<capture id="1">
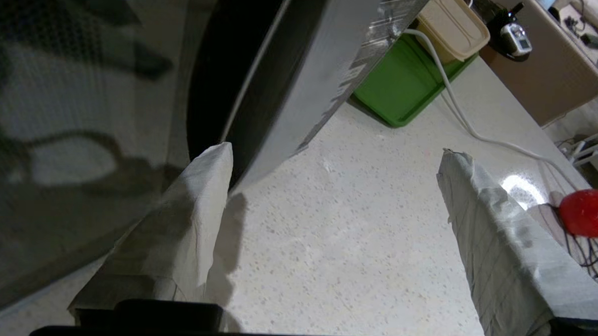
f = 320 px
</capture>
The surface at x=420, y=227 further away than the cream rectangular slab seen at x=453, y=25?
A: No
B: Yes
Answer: A
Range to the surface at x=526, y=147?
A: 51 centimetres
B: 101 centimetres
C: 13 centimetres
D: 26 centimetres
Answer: A
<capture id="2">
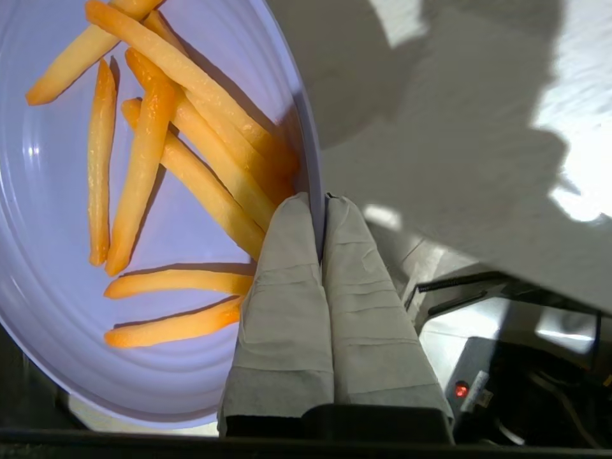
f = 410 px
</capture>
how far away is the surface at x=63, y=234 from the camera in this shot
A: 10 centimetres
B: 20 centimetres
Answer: B
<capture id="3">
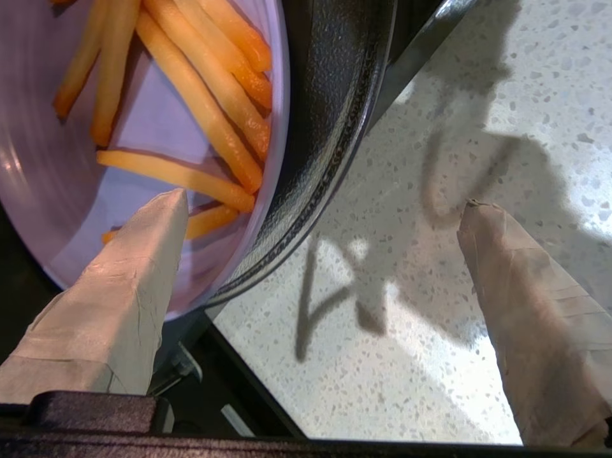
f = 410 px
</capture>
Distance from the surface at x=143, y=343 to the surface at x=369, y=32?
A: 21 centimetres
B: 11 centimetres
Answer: B
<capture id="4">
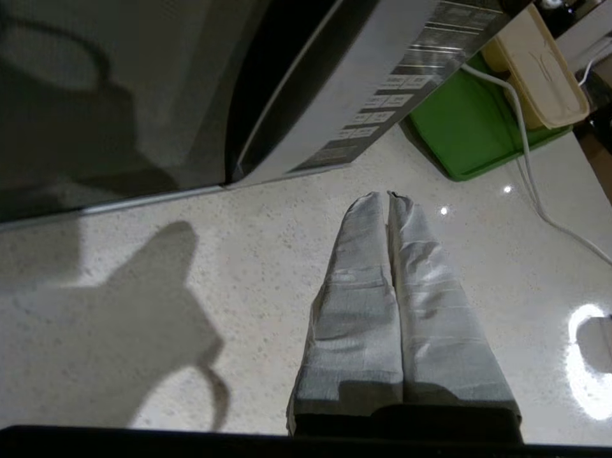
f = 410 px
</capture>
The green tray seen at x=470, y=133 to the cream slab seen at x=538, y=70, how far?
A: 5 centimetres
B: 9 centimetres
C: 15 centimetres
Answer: C
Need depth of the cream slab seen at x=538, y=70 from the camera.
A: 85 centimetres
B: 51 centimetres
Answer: B
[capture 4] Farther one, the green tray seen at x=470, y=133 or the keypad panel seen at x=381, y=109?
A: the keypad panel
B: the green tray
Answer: B
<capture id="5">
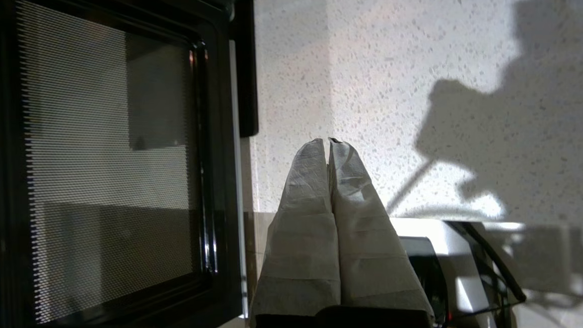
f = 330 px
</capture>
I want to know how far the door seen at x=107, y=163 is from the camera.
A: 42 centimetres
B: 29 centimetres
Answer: B
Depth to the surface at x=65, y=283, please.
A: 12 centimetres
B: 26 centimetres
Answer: B
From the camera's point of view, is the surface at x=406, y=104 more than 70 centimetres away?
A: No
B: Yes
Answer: A
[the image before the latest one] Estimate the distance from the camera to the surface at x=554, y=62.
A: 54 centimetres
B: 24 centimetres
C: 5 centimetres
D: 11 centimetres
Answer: A
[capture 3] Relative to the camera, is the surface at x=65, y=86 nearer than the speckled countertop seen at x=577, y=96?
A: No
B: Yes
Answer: A
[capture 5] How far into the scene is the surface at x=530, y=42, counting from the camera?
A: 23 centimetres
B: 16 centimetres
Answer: A
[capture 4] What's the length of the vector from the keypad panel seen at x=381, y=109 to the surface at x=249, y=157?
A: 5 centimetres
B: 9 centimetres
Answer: B
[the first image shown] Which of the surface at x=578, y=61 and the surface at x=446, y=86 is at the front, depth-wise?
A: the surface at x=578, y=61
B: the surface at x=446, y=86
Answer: B
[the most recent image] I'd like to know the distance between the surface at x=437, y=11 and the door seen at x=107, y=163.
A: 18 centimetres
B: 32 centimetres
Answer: B
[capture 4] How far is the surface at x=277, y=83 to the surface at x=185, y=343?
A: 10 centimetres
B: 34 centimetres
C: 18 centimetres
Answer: C
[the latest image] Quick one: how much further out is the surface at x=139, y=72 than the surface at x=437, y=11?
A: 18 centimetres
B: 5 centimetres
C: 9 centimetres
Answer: B
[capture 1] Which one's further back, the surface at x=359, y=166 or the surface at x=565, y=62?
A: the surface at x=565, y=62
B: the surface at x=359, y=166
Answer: A
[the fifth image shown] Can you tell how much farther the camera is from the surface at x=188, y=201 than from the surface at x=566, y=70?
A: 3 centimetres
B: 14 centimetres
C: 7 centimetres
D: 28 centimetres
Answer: B
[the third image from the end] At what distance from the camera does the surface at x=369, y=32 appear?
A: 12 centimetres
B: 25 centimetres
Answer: A
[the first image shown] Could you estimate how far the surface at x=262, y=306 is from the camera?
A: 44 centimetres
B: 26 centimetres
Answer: B
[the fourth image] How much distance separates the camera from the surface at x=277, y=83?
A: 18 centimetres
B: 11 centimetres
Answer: A
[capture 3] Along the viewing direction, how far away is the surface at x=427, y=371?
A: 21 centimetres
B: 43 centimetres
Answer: A
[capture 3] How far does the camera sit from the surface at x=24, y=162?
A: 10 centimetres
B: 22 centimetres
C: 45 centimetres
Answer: B
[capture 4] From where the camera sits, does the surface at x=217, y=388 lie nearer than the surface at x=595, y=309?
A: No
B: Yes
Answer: B
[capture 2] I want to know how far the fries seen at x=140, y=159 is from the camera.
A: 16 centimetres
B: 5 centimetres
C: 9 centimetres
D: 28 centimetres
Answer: A
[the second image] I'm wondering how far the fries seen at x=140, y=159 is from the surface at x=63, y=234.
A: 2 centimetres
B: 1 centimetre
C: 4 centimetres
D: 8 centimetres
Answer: D
